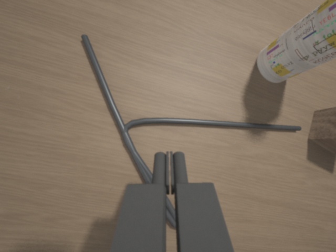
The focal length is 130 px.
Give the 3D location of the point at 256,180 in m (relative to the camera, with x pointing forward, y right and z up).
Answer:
(0.166, 0.111, -0.068)

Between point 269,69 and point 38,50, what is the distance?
10.65 inches

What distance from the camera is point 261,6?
0.204m

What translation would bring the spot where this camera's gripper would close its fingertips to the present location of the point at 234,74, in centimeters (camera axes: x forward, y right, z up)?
(8.3, 8.8, 9.2)

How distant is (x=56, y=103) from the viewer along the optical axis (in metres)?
0.133

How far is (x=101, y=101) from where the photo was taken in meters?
0.142

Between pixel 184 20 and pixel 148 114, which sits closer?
pixel 148 114

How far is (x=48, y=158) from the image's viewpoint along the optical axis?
0.126 meters

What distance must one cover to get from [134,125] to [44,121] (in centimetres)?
8.5

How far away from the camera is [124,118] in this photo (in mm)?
144

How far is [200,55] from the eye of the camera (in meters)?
0.172

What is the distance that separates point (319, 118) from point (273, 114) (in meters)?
0.069

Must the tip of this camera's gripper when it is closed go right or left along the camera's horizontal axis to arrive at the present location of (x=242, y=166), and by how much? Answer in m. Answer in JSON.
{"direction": "right", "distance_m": 0.091}

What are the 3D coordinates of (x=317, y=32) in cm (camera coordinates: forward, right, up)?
(12.5, 14.1, 8.8)

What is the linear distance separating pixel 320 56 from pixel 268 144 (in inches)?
4.19

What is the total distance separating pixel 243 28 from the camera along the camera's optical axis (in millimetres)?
192

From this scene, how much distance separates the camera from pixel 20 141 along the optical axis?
0.123 m

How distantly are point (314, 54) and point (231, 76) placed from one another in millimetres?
77

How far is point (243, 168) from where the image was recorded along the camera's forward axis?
16.4 cm

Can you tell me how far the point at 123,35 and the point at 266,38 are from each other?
0.206 m

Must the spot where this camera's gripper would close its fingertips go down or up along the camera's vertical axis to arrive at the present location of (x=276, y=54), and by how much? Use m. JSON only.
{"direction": "up", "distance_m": 0.109}

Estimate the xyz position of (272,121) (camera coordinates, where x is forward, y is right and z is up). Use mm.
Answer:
(182, 143, 6)

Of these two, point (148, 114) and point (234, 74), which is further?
point (234, 74)

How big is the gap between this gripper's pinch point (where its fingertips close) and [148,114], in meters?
0.068

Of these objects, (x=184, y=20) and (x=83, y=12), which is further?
(x=184, y=20)
